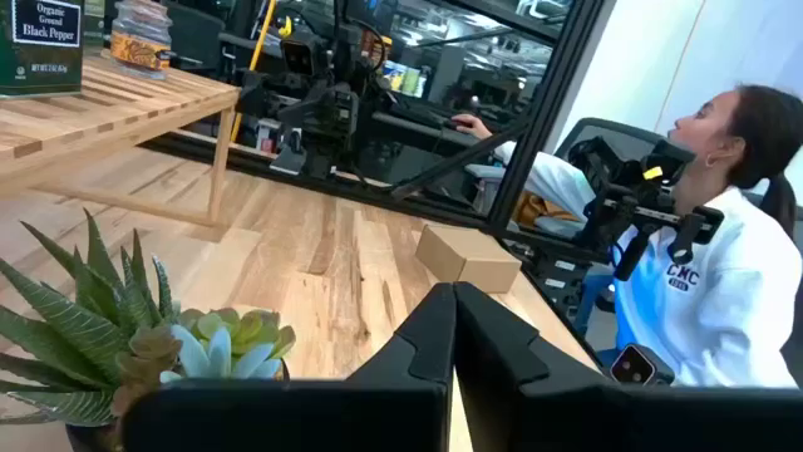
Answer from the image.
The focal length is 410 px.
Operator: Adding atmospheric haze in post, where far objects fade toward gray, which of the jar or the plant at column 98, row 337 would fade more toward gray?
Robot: the jar
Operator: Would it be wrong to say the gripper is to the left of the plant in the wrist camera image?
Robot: yes
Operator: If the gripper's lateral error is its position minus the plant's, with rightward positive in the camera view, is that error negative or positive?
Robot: positive
